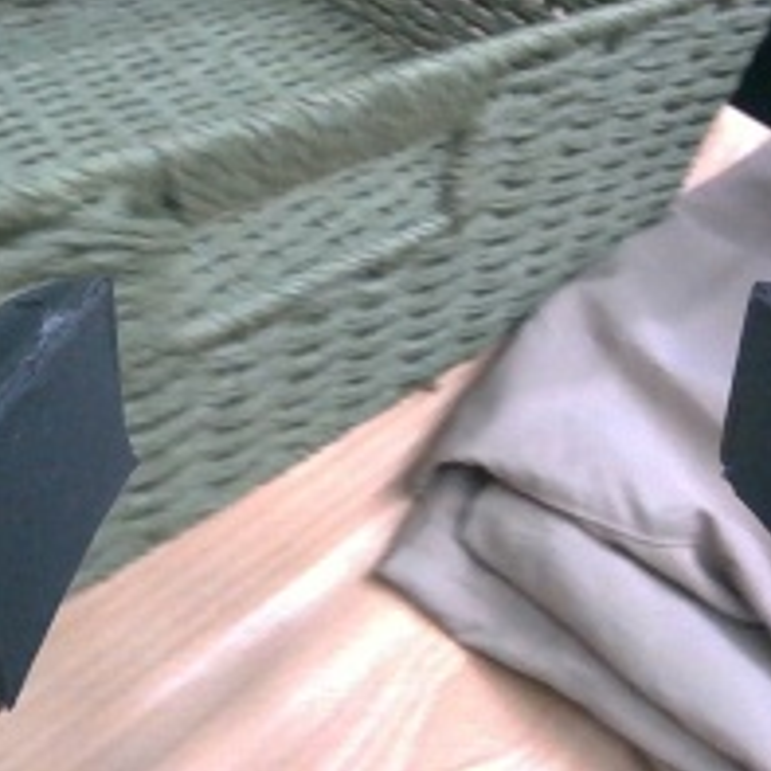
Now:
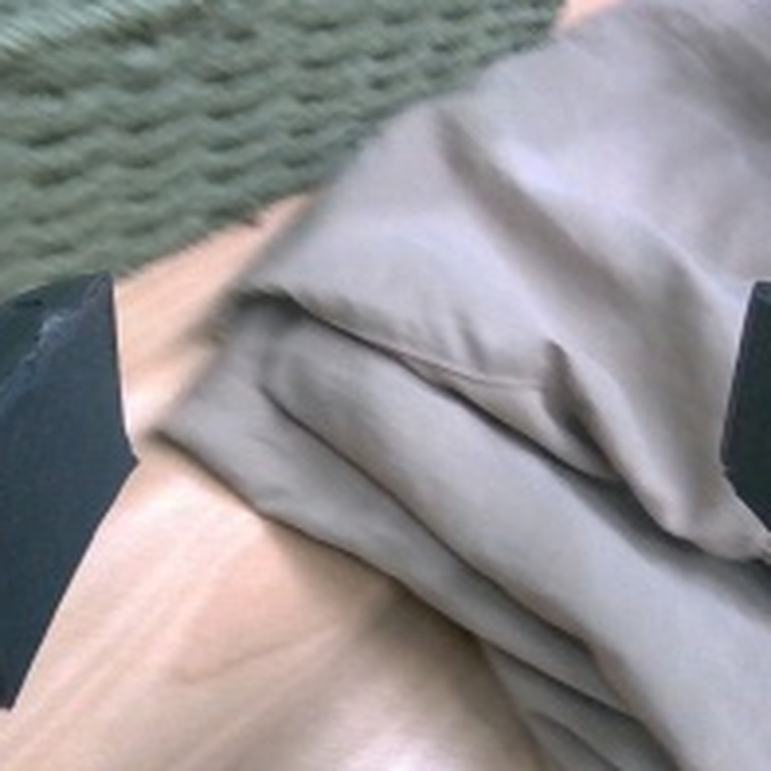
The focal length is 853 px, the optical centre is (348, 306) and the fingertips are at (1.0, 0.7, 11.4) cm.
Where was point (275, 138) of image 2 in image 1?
[455, 324]
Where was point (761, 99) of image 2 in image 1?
out of view
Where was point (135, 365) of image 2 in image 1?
[350, 516]
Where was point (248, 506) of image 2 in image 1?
[452, 638]
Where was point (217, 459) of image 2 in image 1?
[426, 599]
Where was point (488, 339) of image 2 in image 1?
[650, 506]
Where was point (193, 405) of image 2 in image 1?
[402, 551]
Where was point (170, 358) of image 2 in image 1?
[377, 509]
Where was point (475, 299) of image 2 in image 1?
[636, 471]
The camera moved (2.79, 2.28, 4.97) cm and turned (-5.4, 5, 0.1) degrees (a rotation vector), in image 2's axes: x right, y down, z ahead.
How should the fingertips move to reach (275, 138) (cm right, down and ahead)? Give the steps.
In image 1: (455, 324)
Lens distortion: small
Without the rotation = (455, 324) rotated by (5.4, -5, -0.1) degrees = (380, 243)
Shift in x = 380 - 275 = 105 px
Pixels from centre = 380 - 348 = 32 px
Depth = (focal length × move right - pixels from centre × move ahead) / shift = (853 × 2.79 - 32 × 4.97) / 105 = (2379.87 - 159.04) / 105 = 2220.83 / 105 = 21.2 cm
Right of the camera = (x - centre x) × depth / focal length = (275 - 348) × 21.2 / 853 = -1.8 cm
Down from the camera = (y - centre y) × depth / focal length = (138 - 306) × 21.2 / 853 = -4.2 cm
Offset = (right, down, depth) - fingertips = (-1.8, -4.2, 21.2) - (1.0, 0.7, 11.4) = (-2.8, -4.9, 9.8) cm
Between the fingers? no
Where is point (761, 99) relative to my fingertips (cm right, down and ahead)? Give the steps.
In image 1: out of view, so can't triangulate
Depth ≈ 28.7 cm
Right of the camera = (x - centre x) × depth / focal length = (761 - 348) × 28.7 / 853 = 13.9 cm
Down from the camera = (y - centre y) × depth / focal length = (99 - 306) × 28.7 / 853 = -7.0 cm
Offset = (right, down, depth) - fingertips = (13.9, -7.0, 28.7) - (1.0, 0.7, 11.4) = (12.9, -7.7, 17.3) cm
Between the fingers? no
